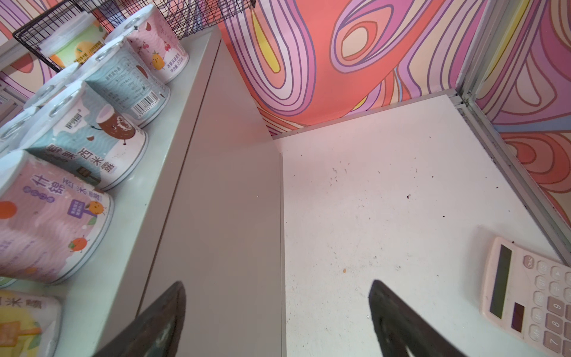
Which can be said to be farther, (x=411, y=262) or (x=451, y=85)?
(x=451, y=85)

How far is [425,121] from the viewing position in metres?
0.50

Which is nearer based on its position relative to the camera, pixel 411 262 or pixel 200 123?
pixel 200 123

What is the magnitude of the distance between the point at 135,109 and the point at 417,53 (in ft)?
1.96

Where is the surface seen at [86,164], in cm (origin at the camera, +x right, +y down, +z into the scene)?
(-15.9, -1.0, 17.0)

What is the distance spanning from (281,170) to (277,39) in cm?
30.3

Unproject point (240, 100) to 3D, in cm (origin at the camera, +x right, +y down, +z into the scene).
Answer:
(-6.2, -13.5, 37.2)

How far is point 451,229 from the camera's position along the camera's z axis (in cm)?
37.0

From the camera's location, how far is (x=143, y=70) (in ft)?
0.71

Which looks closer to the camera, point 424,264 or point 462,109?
point 424,264

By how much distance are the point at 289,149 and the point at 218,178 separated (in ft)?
1.26

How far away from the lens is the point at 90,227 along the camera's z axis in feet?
0.50

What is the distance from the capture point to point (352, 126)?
569 millimetres

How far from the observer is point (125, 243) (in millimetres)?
145

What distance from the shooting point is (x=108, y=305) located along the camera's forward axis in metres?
0.12

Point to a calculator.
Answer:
(531, 297)

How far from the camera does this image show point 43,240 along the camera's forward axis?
0.430 ft

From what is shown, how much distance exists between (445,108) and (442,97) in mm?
39
